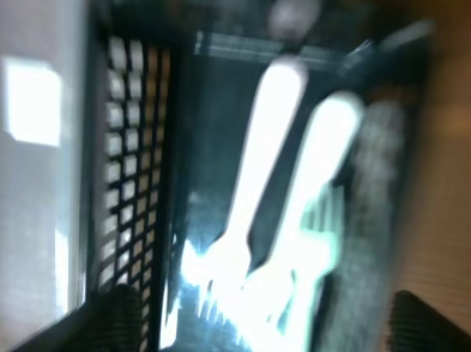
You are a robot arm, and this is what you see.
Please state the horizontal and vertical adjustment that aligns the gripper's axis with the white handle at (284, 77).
To center the white handle at (284, 77) on the tool axis, the gripper moves 0.5 inches to the right and 1.2 inches up.
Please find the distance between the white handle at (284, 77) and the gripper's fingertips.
From the fingertips, the distance to the white handle at (284, 77) comes to 5.9 inches.
